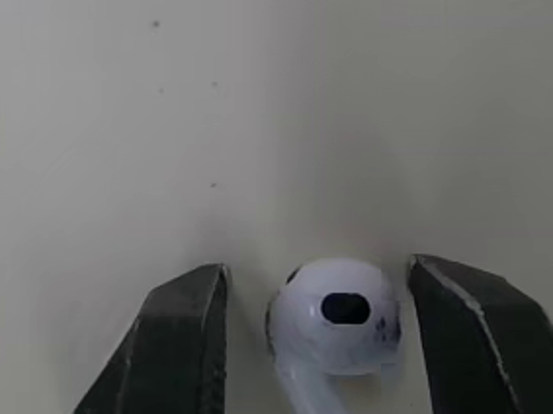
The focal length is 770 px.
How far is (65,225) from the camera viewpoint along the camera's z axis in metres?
0.100

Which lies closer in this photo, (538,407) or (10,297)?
(538,407)

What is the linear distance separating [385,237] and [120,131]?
3.7 centimetres

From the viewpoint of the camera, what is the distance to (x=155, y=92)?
97mm

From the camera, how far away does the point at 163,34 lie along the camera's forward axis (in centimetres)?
9.6

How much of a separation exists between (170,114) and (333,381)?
0.042 meters

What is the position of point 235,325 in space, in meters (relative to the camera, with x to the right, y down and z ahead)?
(-0.006, 0.016, 0.103)

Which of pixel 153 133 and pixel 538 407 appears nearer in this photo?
pixel 538 407

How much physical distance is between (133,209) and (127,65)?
1.9cm

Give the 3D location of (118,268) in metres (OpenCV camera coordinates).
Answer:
(-0.021, 0.008, 0.102)

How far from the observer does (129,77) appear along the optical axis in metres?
0.097

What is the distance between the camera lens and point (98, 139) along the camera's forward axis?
9.8 centimetres

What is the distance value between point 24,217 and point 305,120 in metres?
0.039

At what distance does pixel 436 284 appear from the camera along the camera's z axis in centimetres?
8.5

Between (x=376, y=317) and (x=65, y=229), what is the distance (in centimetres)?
4.2

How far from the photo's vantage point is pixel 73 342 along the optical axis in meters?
0.103

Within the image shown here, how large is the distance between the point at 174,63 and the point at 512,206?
0.048 m

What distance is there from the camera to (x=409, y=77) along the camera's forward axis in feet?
0.321

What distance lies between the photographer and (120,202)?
0.328 feet

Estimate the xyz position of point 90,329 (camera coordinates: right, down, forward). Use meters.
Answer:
(-0.025, 0.017, 0.103)
